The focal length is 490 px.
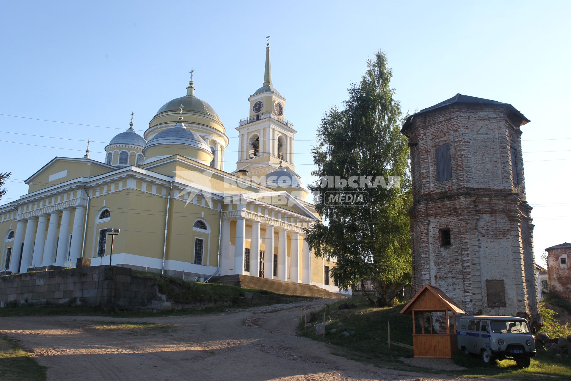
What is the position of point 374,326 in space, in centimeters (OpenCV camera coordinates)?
(328, 497, 1814)

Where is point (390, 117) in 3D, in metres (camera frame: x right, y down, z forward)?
(4.88, -3.39, 23.02)

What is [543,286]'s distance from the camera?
4228cm

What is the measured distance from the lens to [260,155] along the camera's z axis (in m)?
53.9

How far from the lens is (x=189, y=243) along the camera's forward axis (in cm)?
3341

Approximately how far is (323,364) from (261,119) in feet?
139

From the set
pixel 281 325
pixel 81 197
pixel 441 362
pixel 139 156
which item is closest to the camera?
pixel 441 362

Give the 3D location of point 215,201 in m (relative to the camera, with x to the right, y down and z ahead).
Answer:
(-5.09, 0.81, 36.03)

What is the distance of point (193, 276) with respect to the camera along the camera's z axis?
32.9m

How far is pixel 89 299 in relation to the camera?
73.9 ft

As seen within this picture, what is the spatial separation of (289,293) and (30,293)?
15999mm

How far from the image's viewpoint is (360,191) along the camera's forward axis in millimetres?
21500

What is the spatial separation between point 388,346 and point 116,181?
21.7 metres

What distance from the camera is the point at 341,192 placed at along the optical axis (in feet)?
71.2

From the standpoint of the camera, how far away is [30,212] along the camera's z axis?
36.7 m

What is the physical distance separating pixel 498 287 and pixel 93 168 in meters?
27.9

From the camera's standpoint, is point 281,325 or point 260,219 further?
point 260,219

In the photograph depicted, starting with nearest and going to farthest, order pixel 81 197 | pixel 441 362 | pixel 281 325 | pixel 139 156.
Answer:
pixel 441 362, pixel 281 325, pixel 81 197, pixel 139 156

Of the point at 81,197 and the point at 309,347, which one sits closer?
the point at 309,347

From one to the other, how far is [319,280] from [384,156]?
23.6 metres

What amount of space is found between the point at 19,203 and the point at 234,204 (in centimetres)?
1643

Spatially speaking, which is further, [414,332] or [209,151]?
[209,151]

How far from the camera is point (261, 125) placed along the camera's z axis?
5434cm
